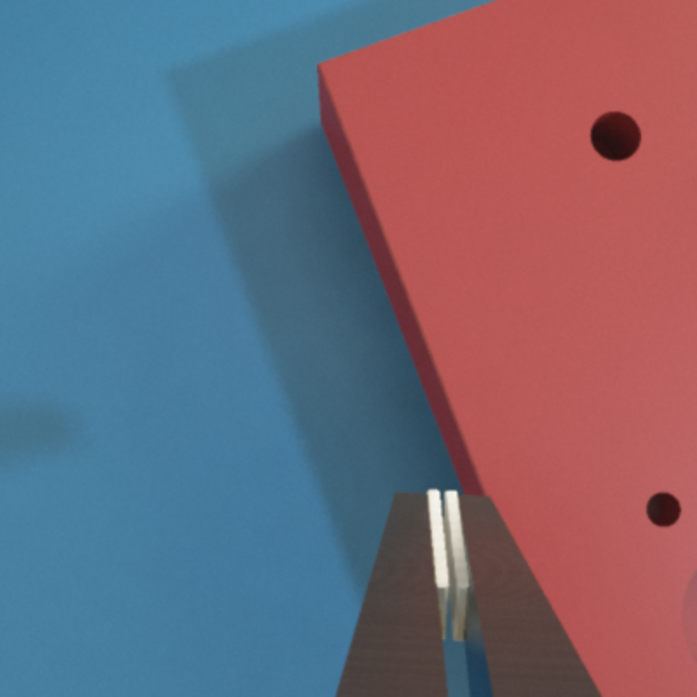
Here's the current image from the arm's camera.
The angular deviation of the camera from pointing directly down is 6 degrees.
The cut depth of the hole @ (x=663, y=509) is 1 cm.
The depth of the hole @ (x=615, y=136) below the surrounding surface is 2 cm.
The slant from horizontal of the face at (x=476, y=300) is 0 degrees.
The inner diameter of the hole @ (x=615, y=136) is 1 cm.
